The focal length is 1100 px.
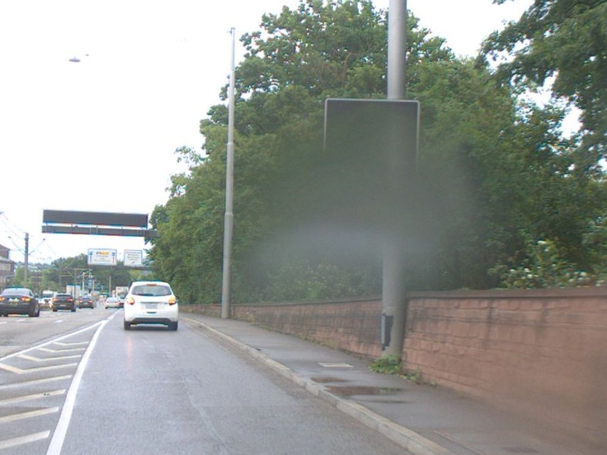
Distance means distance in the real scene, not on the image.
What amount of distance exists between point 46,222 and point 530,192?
59.6 m

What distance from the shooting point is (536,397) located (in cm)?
1172

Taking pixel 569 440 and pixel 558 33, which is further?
pixel 558 33

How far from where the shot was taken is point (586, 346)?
10.6 meters

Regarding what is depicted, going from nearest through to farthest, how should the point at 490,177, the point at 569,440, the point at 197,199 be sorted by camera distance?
the point at 569,440 < the point at 490,177 < the point at 197,199

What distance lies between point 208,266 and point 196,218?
1049cm

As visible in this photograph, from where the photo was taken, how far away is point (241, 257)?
47.0 metres

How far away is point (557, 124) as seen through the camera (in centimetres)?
2748

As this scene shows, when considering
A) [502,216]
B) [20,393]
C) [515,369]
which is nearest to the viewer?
[515,369]

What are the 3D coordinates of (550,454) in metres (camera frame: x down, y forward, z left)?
(1.81, 9.26, -2.06)

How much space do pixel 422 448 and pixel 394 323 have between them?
7.69 meters

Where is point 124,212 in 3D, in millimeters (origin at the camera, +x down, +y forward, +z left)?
(-1046, 79450, 12974)

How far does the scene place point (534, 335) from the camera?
39.0 feet

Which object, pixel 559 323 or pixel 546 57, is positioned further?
pixel 546 57

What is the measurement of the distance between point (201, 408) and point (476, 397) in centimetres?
340

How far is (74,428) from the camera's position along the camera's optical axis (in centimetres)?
1124

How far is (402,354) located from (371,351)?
7.34 feet

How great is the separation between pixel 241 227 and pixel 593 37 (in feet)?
97.7

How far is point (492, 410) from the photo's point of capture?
1238 centimetres

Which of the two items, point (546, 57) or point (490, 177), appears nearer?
point (546, 57)

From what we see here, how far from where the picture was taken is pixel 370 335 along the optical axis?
1990cm

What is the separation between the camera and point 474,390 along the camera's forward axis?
13758 mm

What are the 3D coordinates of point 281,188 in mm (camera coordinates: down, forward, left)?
(-1750, 52273, 1043)
